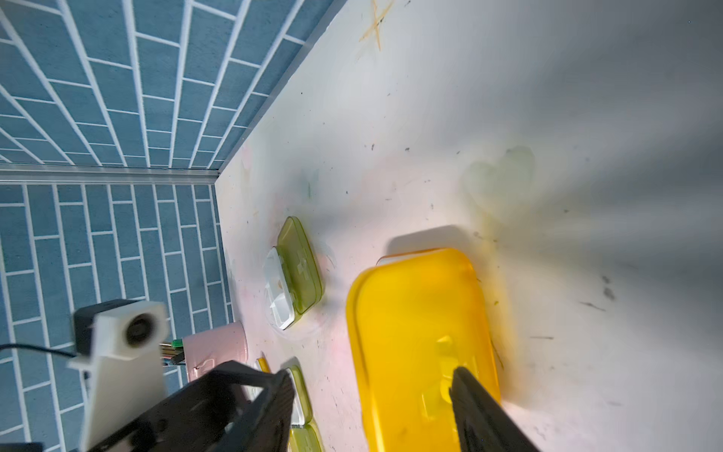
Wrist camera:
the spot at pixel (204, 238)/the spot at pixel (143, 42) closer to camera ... The spot at pixel (143, 42).
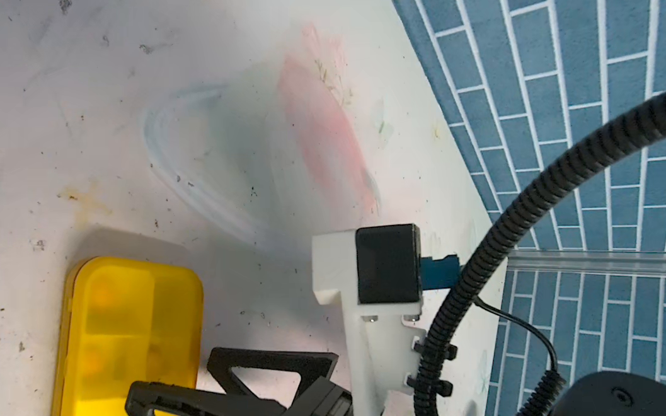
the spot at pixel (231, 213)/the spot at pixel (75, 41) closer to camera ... The spot at pixel (75, 41).
